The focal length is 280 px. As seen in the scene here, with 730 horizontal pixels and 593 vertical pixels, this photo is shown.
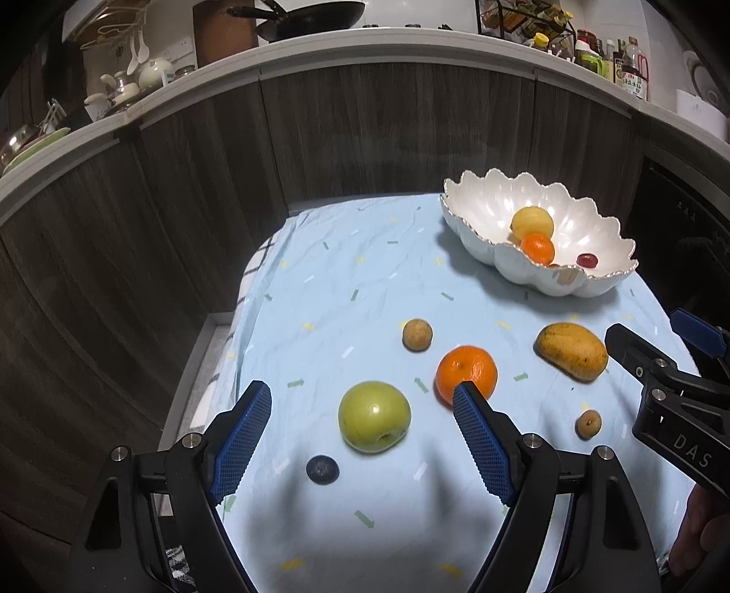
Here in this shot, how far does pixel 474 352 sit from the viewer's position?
7.56 inches

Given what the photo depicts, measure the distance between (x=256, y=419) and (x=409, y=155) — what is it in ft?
1.956

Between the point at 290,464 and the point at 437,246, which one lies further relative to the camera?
the point at 437,246

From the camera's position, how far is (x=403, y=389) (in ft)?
0.703

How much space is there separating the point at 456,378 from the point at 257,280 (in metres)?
0.252

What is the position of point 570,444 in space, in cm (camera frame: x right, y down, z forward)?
(16.3, 10.5, 15.5)

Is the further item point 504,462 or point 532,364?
point 532,364

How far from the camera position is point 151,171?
51.0 cm

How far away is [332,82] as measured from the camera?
0.418m

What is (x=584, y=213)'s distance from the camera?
1.052 feet

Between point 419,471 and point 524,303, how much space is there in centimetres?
20.9

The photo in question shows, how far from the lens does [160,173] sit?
0.519 meters

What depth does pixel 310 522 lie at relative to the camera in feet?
0.469

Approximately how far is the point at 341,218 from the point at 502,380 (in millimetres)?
328

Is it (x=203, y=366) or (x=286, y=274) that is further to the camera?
(x=203, y=366)

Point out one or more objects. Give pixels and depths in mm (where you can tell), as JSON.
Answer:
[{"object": "green apple", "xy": [374, 415], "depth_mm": 159}, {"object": "white counter", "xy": [410, 39]}]

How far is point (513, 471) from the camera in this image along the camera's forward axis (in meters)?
0.061

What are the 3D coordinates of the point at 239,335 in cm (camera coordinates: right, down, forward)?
(-11.9, 2.5, 25.6)
